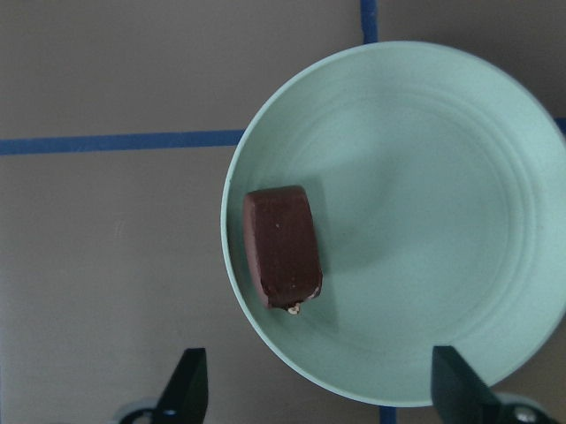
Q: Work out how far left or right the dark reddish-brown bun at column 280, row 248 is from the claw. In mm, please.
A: Roughly 15 millimeters to the left.
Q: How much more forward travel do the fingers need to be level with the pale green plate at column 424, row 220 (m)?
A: It's 0.092 meters.
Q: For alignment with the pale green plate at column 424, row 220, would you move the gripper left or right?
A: For the pale green plate at column 424, row 220, it's right.
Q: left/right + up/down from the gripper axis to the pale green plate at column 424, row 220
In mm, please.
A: It's 71 millimeters to the right and 44 millimeters up in the gripper's frame.
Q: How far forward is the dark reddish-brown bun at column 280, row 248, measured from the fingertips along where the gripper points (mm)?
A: Something like 54 millimeters.
